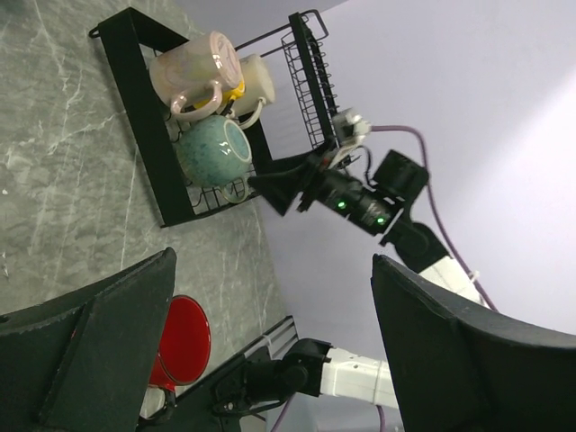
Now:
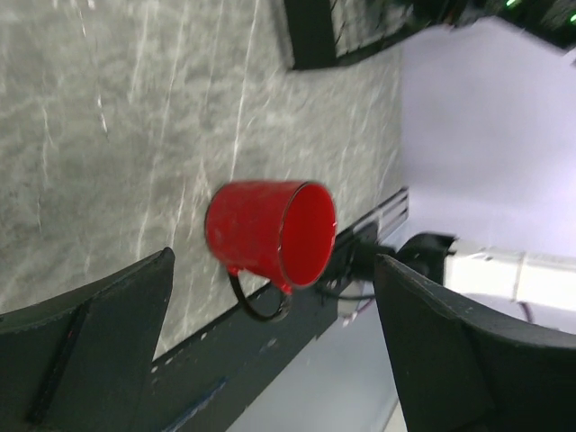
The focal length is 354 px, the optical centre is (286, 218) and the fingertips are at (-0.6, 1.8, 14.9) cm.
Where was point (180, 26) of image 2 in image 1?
[71, 202]
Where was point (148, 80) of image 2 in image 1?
[45, 239]
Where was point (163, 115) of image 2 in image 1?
[56, 263]
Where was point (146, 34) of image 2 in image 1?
[44, 209]
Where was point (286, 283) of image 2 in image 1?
[170, 381]
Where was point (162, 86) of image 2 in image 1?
[56, 242]
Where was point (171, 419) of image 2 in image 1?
out of view
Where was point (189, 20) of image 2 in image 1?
[79, 198]
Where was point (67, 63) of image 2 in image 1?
out of view
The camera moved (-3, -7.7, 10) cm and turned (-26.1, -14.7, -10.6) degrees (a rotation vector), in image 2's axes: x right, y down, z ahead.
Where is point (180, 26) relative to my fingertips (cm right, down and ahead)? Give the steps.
Match in image 1: (71, 202)
Lens distortion: small, but the point shifts too little to triangulate reliably
Estimated depth ≈ 26.5 cm
Right of the camera ≈ -8.1 cm
Down from the camera ≈ -14.6 cm
Offset = (right, down, depth) - fingertips = (-8.1, -14.6, 26.5) - (-0.6, 1.8, 14.9) = (-7.5, -16.4, 11.6) cm
Would the fingertips close on that exact spot? no
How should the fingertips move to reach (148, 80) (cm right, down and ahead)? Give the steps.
Match in image 1: (45, 239)
Lens distortion: small
Without the rotation = (45, 239) rotated by (26.1, 14.7, 10.6) degrees = (159, 41)
Shift in y = 41 - 80 = -39 px
Pixels from centre = 41 - 218 = -177 px
Depth = (focal length * move down - pixels from centre * move ahead) / shift = (354 * (-7.7) - (-177) * 10) / (-39) = (-2725.8 - (-1770)) / (-39) = -955.8 / (-39) = 24.5 cm
Right of the camera ≈ -9.7 cm
Down from the camera ≈ -9.7 cm
Offset = (right, down, depth) - fingertips = (-9.7, -9.7, 24.5) - (-0.6, 1.8, 14.9) = (-9.1, -11.5, 9.6) cm
Would the fingertips close on that exact spot? no
